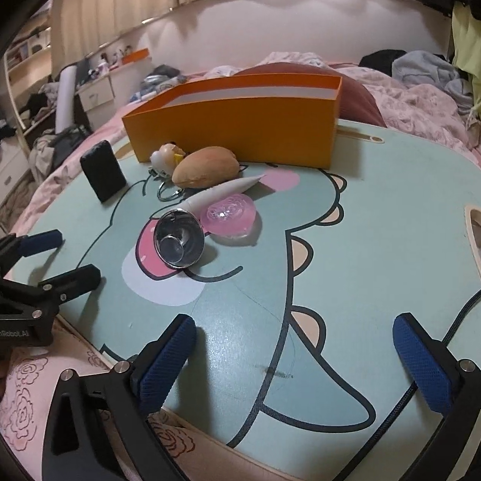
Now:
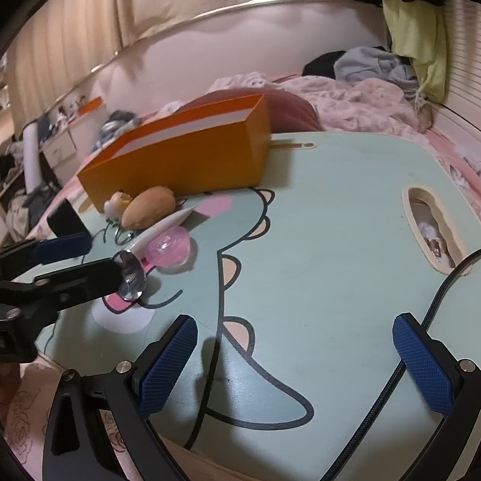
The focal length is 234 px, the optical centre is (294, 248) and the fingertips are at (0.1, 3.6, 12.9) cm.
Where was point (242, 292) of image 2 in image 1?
[314, 281]
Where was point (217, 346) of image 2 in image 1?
[282, 338]
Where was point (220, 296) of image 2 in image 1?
[288, 282]
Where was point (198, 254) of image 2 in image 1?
[262, 230]
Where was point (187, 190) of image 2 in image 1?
[248, 157]
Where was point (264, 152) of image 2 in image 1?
[334, 136]
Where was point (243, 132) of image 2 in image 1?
[327, 111]
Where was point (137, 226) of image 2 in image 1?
[191, 184]
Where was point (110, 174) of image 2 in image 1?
[159, 124]
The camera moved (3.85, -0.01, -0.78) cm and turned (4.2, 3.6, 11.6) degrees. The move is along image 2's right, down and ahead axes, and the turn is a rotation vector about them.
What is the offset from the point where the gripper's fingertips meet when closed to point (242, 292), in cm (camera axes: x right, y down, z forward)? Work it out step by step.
Match in image 1: (314, 281)
Lens distortion: small
Without the rotation = (314, 281) rotated by (-4.2, -3.6, -11.6) degrees = (308, 295)
Disparity in x = 308 - 242 = 66 px
Pixels from centre = 308 - 294 = 14 px
Depth = (focal length · move right - pixels from centre · move ahead) / disparity = (234 · 3.85 - 14 · (-0.78)) / 66 = (900.9 - (-10.92)) / 66 = 911.82 / 66 = 13.8 cm
Right of the camera = (x - centre x) · depth / focal length = (242 - 294) · 13.8 / 234 = -3.1 cm
Down from the camera = (y - centre y) · depth / focal length = (292 - 248) · 13.8 / 234 = 2.6 cm
Offset = (right, down, depth) - fingertips = (-3.1, 2.6, 13.8) - (0.1, 3.6, 12.9) = (-3.2, -1.0, 0.9) cm
Would closing now pinch that exact spot? maybe
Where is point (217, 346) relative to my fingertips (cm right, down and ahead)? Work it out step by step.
Match in image 1: (282, 338)
Lens distortion: too large to triangulate
Depth by eye ≈ 11.4 cm
Right of the camera ≈ -4.1 cm
Down from the camera ≈ 5.3 cm
Offset = (right, down, depth) - fingertips = (-4.1, 5.3, 11.4) - (0.1, 3.6, 12.9) = (-4.2, 1.7, -1.5) cm
Would closing now pinch that exact spot? maybe
